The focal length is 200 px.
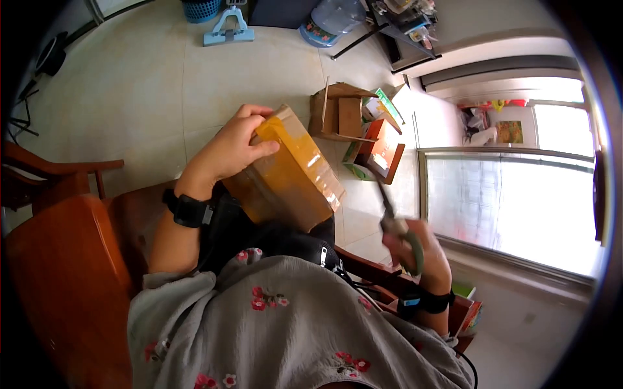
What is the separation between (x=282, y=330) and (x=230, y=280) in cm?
14.2

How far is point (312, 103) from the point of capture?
39.59 inches

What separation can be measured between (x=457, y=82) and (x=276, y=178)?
2195 mm

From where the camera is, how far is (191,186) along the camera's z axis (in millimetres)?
203

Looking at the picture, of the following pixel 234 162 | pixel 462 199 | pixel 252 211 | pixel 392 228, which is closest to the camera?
pixel 234 162

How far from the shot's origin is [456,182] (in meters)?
1.20

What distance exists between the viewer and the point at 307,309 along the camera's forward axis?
22.6cm

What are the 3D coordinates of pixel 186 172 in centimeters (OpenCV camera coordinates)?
(-13.9, -2.8, 20.4)

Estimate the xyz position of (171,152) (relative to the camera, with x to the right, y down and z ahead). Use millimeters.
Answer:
(-574, -188, 711)

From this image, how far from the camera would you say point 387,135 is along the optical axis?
0.99 m

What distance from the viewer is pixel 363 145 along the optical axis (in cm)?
101.2

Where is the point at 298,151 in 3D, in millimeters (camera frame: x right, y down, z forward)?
(-8, -67, 295)

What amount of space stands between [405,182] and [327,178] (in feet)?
4.77

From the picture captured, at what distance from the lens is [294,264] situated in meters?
0.30

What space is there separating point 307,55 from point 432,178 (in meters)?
1.30

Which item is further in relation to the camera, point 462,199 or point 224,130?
point 462,199

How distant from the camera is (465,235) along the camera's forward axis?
1166 mm

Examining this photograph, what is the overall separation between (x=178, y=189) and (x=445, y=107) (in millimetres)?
2488

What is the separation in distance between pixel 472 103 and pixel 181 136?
2944mm

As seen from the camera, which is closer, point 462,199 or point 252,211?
point 252,211

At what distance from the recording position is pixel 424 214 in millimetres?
1526

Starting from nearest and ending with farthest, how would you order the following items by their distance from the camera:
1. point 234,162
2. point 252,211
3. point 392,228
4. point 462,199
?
1. point 234,162
2. point 392,228
3. point 252,211
4. point 462,199
